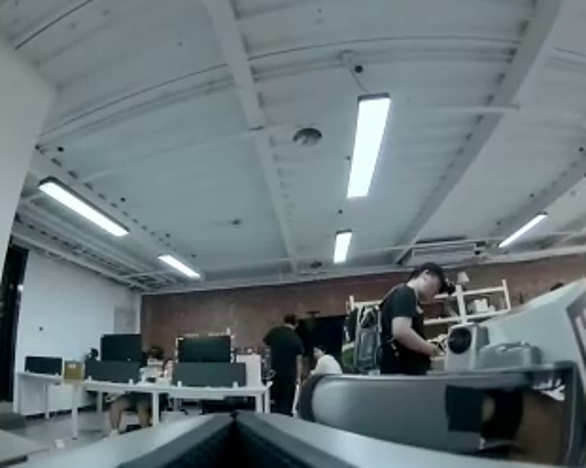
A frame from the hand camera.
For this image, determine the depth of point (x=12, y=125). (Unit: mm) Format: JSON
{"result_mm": 1159}
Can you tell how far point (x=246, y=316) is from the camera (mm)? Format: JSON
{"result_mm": 4865}
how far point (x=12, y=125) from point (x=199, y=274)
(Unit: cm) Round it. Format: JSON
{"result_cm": 394}
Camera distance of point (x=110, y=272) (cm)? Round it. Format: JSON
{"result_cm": 438}
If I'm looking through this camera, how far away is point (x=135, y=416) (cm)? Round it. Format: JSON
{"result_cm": 274}
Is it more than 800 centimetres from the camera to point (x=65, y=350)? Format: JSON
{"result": false}
